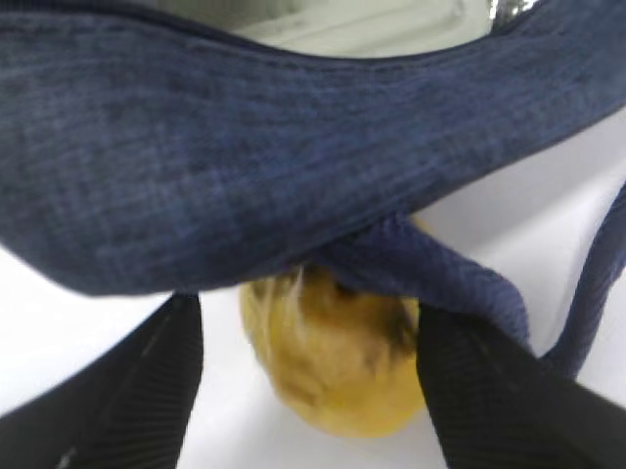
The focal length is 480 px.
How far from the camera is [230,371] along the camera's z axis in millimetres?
194

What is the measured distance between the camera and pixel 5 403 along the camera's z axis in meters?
0.191

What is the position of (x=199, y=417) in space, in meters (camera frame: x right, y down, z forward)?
(-0.045, 0.078, 0.188)

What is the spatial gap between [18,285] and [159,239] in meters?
0.176

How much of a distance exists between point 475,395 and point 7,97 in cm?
9.0

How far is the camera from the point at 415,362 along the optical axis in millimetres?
121

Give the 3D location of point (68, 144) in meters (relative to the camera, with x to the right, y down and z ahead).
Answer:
(-0.038, -0.011, 0.074)

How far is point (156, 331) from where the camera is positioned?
9.3cm

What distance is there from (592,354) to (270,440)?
13.0 cm

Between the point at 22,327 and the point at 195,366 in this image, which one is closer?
the point at 195,366

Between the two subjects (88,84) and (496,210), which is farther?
(496,210)

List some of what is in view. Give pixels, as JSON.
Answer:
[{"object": "bag strap", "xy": [430, 274]}, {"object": "pear", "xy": [337, 362]}]

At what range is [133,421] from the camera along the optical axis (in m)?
0.074

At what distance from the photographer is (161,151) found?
7.7 cm

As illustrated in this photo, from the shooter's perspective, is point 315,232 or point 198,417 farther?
point 198,417

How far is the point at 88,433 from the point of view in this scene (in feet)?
0.207

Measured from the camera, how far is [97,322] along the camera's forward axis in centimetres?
20.4
